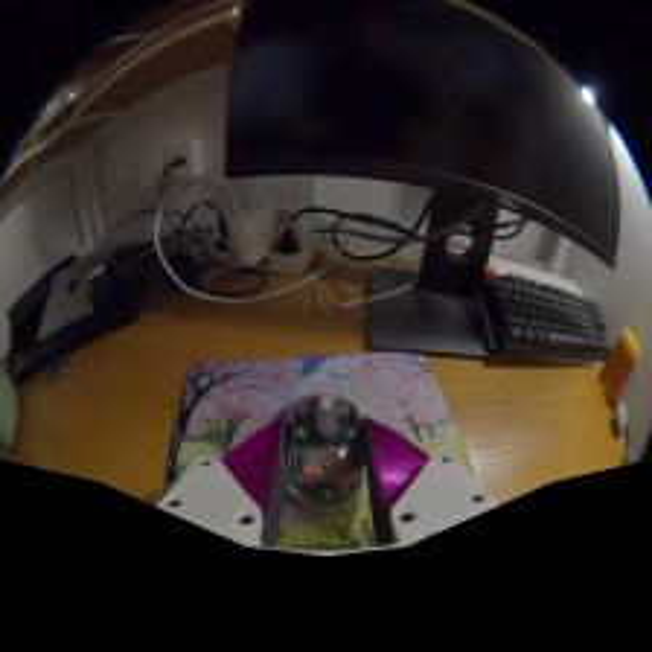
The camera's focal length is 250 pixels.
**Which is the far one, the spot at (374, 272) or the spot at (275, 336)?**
the spot at (374, 272)

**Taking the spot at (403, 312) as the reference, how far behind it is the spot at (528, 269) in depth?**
6.1 cm

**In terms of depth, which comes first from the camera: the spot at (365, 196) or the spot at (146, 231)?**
the spot at (365, 196)

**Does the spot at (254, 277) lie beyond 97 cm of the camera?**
no

